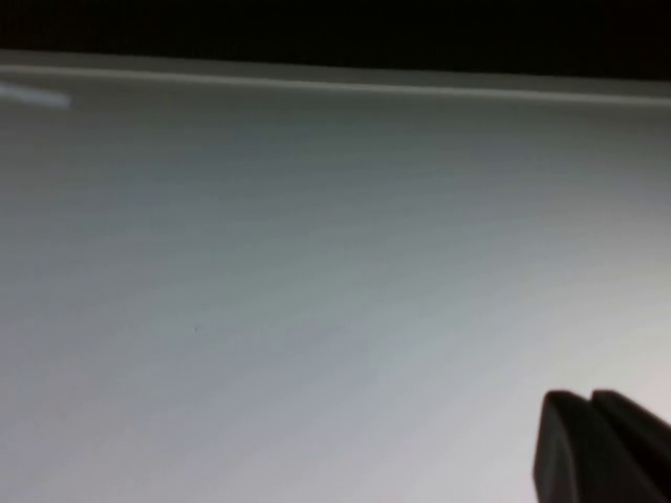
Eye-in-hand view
**Question:** Now find how far pixel (x=113, y=383) is from pixel (x=61, y=390). Give it in cm.
**Answer:** 4.1 centimeters

**Question:** What depth would a depth sensor at the camera report for pixel (x=317, y=297) (cm)?
**Answer:** 59.6 centimeters

**Question:** What's farther from the viewpoint: pixel (x=184, y=138) or pixel (x=61, y=390)?
**Answer:** Pixel (x=184, y=138)

**Question:** Estimate the camera's range to pixel (x=113, y=383). Give it in cm.
**Answer:** 53.1 centimeters

**Question:** closer to camera: pixel (x=395, y=245) or pixel (x=105, y=380)?
**Answer:** Pixel (x=105, y=380)

**Question:** Checking: how far is pixel (x=28, y=326) from my camera right now (cm)?
**Answer:** 55.3 centimeters

